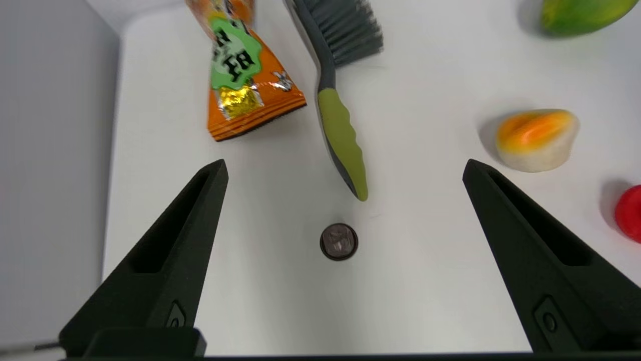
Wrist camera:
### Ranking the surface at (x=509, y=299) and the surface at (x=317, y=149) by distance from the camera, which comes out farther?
the surface at (x=317, y=149)

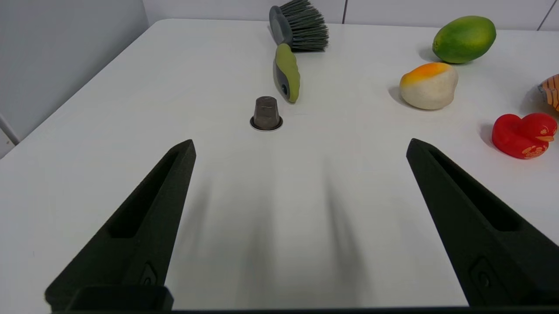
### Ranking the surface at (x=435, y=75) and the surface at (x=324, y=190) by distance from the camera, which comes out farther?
the surface at (x=435, y=75)

